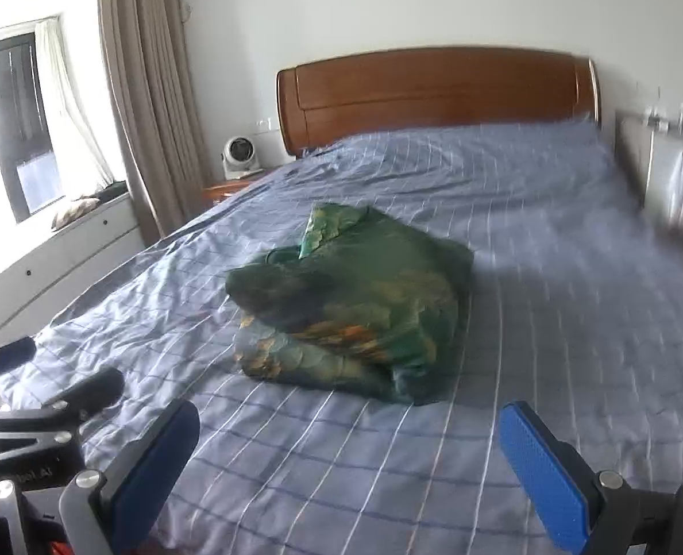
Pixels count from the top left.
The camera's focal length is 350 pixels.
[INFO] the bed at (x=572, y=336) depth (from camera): 17 inches.
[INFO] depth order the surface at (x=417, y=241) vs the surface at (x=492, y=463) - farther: The surface at (x=417, y=241).
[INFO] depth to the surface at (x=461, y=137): 60 inches.
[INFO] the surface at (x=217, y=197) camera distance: 83 inches.
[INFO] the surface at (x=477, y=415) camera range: 13 inches.
